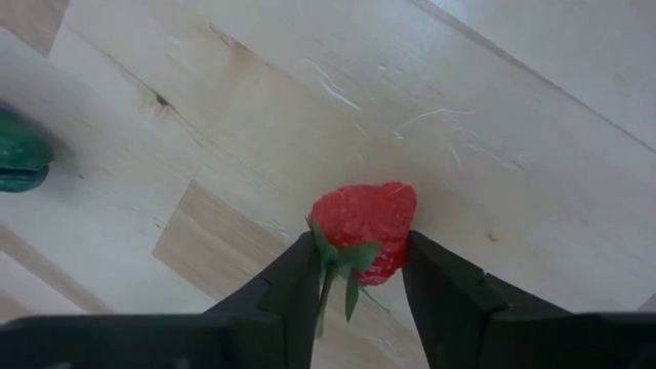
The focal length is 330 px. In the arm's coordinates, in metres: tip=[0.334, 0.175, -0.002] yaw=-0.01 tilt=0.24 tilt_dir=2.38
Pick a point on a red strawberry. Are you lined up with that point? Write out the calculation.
Red strawberry: pixel (366, 228)
Where the gripper would land: (361, 242)
Offset right in the picture ≈ 0.003 m
Offset up in the picture ≈ 0.009 m
Picture right, in the arm's axes = (cos(yaw), sin(yaw)) = (cos(-0.01), sin(-0.01)) = (1.000, -0.010)
Picture up, in the arm's axes = (-sin(yaw), cos(yaw)) = (0.010, 1.000)
Move = offset right · picture right + offset up · picture up = 0.003 · (1.000, -0.010) + 0.009 · (0.010, 1.000) = (0.003, 0.009) m
Goal = tip + move = (0.334, 0.175) + (0.003, 0.009) = (0.337, 0.184) m
Length of the move = √(0.003² + 0.009²) = 0.009 m
Lined up (within 0.02 m)? 0.009 < 0.02, so yes
